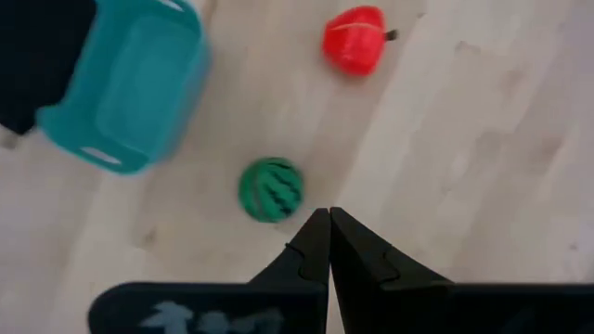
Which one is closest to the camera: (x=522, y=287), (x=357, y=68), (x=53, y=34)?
(x=522, y=287)

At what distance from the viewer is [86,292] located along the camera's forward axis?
1.074 feet

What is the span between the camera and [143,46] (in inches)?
11.80

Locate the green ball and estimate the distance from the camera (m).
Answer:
(270, 188), 0.259 m

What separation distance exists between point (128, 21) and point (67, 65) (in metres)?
0.074

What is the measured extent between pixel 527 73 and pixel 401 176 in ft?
0.539

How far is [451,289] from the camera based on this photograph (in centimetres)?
3.4

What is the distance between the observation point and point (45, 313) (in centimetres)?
33.0

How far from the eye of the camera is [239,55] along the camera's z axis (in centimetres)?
30.4

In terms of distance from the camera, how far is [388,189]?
0.315m

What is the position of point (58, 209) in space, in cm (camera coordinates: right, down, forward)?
(-25.7, 4.3, 31.9)

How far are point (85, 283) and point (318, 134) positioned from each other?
30.1 centimetres

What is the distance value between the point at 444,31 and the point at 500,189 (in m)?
0.174

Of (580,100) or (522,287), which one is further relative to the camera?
(580,100)

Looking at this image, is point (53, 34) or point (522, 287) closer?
point (522, 287)

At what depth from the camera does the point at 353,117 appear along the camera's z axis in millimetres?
309

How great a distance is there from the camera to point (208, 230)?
0.320m

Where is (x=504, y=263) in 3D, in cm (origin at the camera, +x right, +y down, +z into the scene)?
(22.2, 10.1, 32.0)
